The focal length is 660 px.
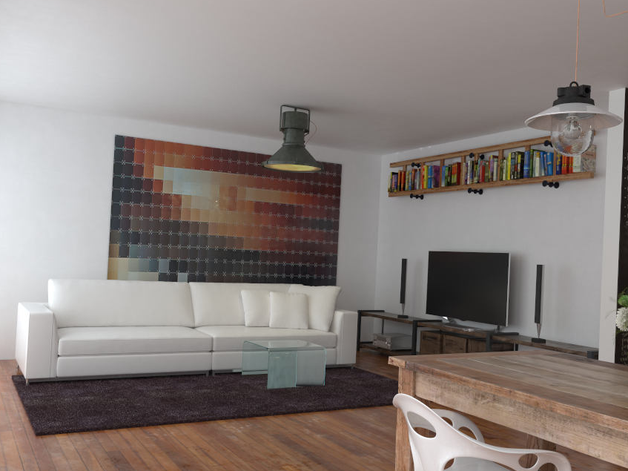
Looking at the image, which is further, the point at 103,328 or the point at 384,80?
the point at 103,328

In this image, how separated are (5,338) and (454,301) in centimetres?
451

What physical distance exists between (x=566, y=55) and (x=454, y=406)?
8.73ft

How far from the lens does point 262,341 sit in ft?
19.6

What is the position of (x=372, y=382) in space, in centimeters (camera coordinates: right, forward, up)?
(54, 601, -135)

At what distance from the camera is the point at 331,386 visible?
5.74 meters

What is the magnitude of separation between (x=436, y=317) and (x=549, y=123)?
4855 millimetres

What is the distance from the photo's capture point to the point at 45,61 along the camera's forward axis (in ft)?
16.3

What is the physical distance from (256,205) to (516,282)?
309 centimetres

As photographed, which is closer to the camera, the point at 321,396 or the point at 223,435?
the point at 223,435

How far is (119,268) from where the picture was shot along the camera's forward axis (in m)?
6.98

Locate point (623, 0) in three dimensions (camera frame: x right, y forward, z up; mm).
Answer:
(1553, 3266, 1177)

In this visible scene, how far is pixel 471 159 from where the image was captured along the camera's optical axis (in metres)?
7.05

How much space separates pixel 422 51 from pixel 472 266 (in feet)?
9.77

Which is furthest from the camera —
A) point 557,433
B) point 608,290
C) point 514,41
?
point 608,290

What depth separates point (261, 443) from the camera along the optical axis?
13.1 ft

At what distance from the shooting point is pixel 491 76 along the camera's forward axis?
4.72 meters

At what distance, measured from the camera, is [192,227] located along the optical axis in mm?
7360

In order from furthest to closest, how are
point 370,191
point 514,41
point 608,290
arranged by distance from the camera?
point 370,191
point 608,290
point 514,41

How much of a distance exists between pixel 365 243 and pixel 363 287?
564 millimetres

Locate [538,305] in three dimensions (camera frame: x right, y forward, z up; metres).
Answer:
(1.99, 5.76, -0.62)

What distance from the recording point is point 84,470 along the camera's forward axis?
338cm

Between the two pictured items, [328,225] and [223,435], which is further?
[328,225]
